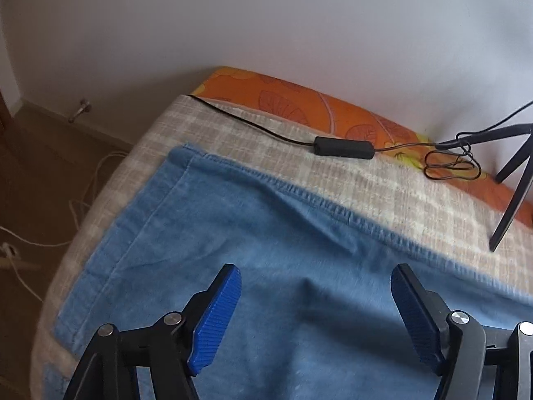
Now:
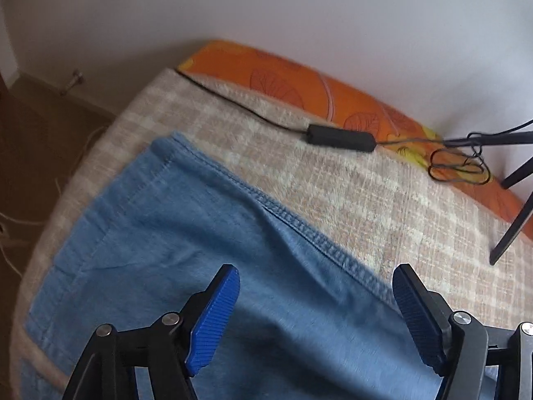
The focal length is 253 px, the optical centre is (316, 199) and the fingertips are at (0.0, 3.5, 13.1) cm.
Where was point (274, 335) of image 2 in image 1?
[301, 313]
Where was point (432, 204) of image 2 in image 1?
[429, 199]
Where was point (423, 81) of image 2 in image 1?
[412, 91]
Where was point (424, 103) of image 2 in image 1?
[415, 111]
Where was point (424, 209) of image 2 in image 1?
[422, 204]
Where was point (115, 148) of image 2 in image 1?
[143, 164]
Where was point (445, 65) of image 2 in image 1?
[430, 75]
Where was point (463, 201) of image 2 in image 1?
[458, 196]
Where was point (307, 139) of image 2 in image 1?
[315, 151]
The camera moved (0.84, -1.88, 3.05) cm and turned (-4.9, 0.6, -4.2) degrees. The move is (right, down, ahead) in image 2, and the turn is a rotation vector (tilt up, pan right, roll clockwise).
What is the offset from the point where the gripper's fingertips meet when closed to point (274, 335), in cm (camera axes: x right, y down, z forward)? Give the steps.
Same point in image 1: (301, 313)
Lens distortion: too large to triangulate
Depth by eye ~ 14.2 cm
Right of the camera ~ -2.7 cm
Down from the camera ~ 8.6 cm
Offset = (right, down, depth) - fingertips = (-2.7, 8.6, 14.2) - (0.0, 3.5, 13.1) = (-2.7, 5.1, 1.1) cm
If I closed now, would that point be between the fingertips? no
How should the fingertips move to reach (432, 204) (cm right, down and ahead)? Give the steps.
Same point in image 1: (429, 199)
Lens distortion: small
Without the rotation = (429, 199) rotated by (4.9, -0.6, 4.2) degrees = (427, 186)
Parallax in y = 186 - 204 = -18 px
Pixels from centre = 186 - 199 = -13 px
Depth = (focal length * move down - pixels from centre * move ahead) / parallax = (253 * (-1.88) - (-13) * 3.05) / (-18) = (-475.64 - (-39.65)) / (-18) = -435.99 / (-18) = 24.2 cm
Right of the camera ~ 11.9 cm
Down from the camera ~ 0.5 cm
Offset = (right, down, depth) - fingertips = (11.9, 0.5, 24.2) - (0.0, 3.5, 13.1) = (11.9, -3.0, 11.1) cm
If I closed now, would that point be between the fingertips? no
